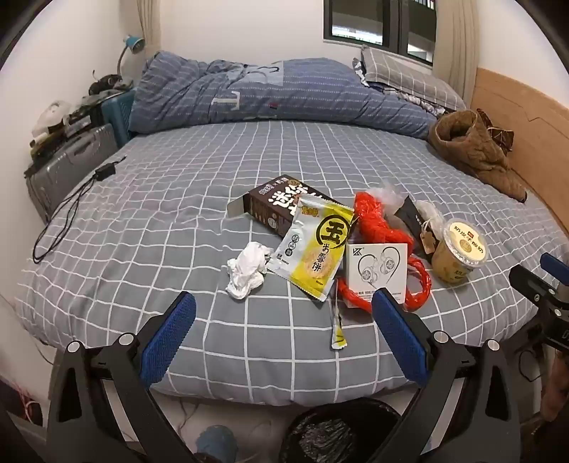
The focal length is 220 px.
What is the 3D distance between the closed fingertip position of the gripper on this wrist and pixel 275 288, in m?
0.132

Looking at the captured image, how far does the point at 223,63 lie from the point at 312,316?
1183 mm

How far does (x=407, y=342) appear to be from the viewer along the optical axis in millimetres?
68

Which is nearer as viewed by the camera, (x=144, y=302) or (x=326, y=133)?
(x=144, y=302)

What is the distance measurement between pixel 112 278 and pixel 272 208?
0.263 metres

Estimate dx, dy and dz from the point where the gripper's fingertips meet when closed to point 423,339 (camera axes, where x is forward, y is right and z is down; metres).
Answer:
(-0.068, 0.053, 0.005)

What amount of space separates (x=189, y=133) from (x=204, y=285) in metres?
0.758

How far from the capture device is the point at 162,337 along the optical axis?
2.73 inches

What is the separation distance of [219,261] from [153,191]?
0.947 feet

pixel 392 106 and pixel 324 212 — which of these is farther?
pixel 392 106

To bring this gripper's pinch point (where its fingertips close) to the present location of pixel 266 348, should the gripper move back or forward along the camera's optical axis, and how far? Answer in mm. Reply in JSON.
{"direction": "forward", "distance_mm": 78}

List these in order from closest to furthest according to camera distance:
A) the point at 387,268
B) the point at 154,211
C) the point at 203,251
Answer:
the point at 387,268 < the point at 203,251 < the point at 154,211

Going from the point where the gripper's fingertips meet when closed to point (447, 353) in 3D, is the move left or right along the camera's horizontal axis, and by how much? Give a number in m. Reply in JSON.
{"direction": "right", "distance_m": 0.058}

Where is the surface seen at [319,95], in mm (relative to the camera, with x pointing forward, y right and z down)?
(780, 157, -580)

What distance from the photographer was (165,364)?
6.7 cm

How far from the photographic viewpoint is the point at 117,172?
53.8 centimetres

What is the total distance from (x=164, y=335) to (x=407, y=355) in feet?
0.315

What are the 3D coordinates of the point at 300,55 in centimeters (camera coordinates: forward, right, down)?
(94.2, 10.4, -101.8)

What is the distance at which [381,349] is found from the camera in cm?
20.7

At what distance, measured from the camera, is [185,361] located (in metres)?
0.199

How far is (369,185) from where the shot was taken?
46.1 centimetres

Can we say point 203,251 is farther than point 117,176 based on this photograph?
No

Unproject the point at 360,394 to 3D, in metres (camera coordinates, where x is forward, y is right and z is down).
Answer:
(0.196, 0.093, 0.190)

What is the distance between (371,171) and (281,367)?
505 millimetres

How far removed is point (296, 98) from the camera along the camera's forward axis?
2.573ft

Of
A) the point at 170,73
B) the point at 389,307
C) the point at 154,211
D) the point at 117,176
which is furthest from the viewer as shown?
the point at 170,73

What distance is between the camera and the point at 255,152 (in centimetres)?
59.0
